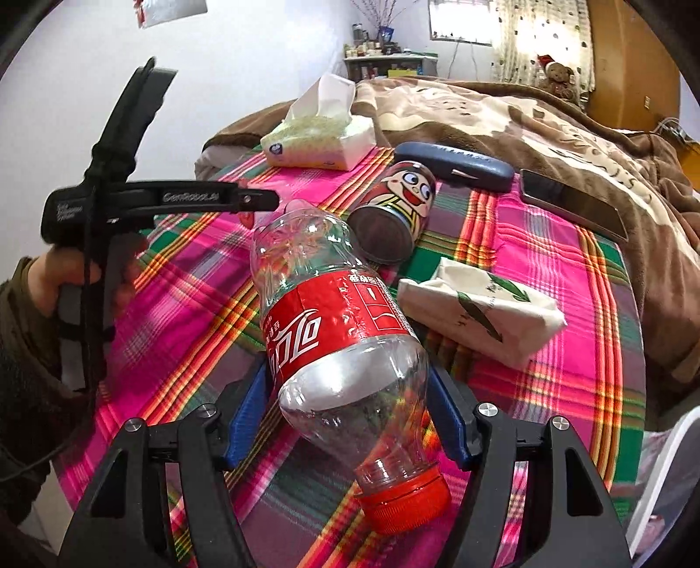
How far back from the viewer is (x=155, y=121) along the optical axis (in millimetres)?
839

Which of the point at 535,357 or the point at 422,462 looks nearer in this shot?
the point at 422,462

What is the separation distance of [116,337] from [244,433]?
20.8cm

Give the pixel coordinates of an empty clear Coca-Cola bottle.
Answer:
[337, 332]

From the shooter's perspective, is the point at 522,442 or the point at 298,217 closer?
the point at 522,442

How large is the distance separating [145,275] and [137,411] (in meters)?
0.154

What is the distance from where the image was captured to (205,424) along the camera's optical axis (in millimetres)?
66

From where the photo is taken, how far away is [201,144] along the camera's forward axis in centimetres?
111.9

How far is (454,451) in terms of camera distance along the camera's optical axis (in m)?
0.067

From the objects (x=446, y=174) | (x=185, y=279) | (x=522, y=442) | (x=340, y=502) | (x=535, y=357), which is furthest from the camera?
(x=446, y=174)

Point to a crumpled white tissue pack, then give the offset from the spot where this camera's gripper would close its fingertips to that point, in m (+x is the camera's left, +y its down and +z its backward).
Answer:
[477,308], offset (-0.066, -0.027, 0.006)

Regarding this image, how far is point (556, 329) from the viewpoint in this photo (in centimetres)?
10.6

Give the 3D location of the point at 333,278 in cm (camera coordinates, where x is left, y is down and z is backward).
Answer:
(0.4, -0.5, -10.8)

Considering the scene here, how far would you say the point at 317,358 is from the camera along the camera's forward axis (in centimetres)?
8.8

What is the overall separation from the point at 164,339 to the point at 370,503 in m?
0.184

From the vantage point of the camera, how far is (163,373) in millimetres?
156

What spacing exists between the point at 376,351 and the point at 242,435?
0.053 metres

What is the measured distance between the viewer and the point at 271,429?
130 millimetres

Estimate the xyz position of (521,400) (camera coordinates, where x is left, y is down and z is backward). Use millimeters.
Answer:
(-101, 63, -119)
